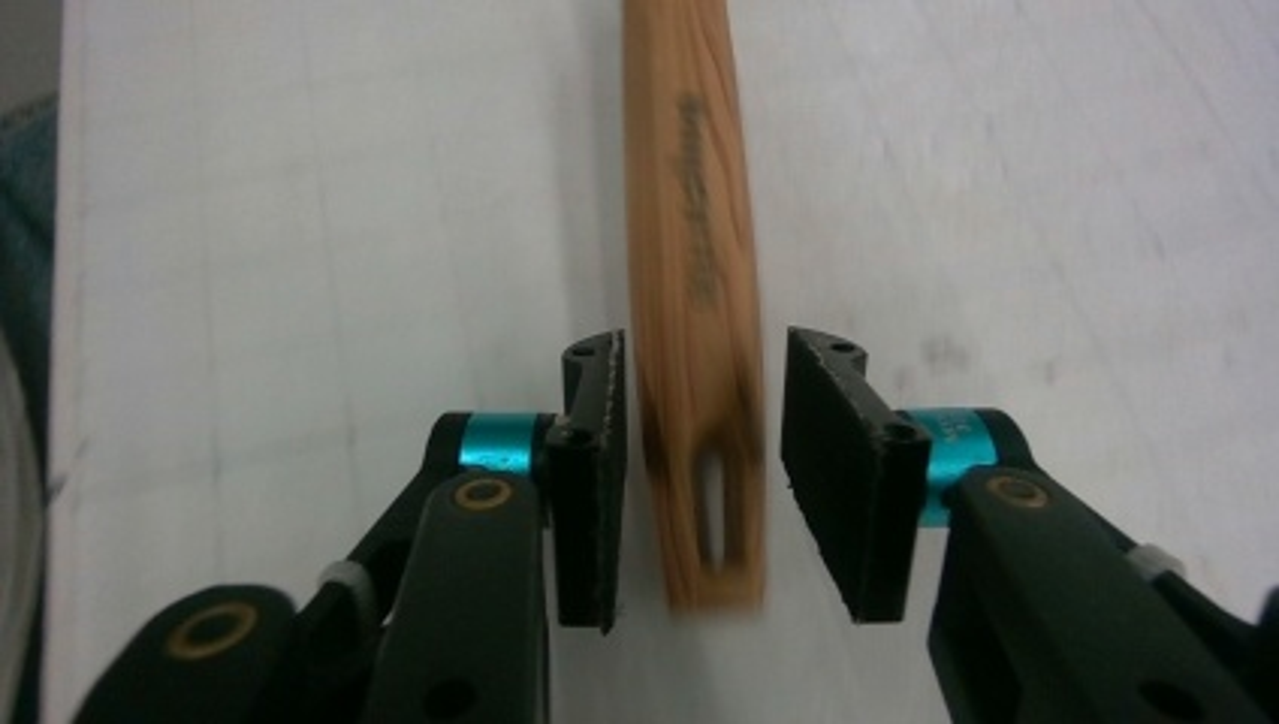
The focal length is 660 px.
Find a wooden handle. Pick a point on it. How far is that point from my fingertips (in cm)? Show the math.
Where the fingertips would meet: at (690, 399), depth ≈ 11.2 cm
Wooden handle: at (695, 297), depth ≈ 9.2 cm
Forward = object depth − fingertip depth = 9.2 − 11.2 = -2.0 cm
Right of the fingertips ≈ -0.1 cm
Down from the fingertips ≈ -1.6 cm
Straight-line distance = √(forward² + right² + down²) = √((-2.0)² + (-0.1)² + (-1.6)²) = 2.6 cm
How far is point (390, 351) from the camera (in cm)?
12.3
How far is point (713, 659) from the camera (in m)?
0.11
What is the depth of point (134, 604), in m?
0.11
